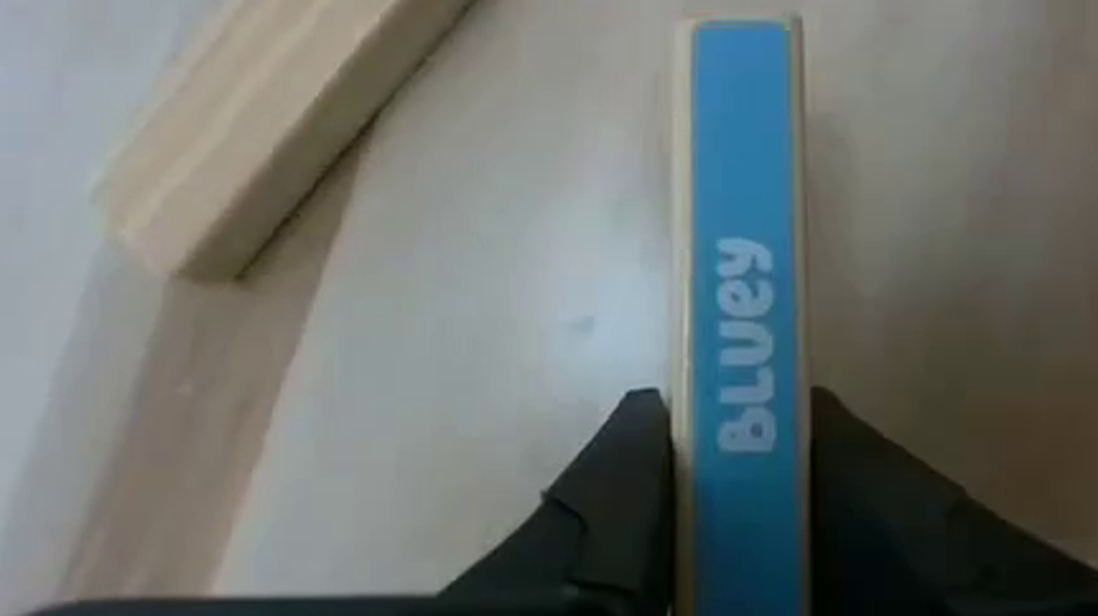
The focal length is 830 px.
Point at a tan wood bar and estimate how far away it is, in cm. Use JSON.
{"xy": [296, 59], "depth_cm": 12.6}
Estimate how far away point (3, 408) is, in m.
0.15
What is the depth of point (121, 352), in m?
0.14
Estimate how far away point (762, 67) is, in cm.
8.5
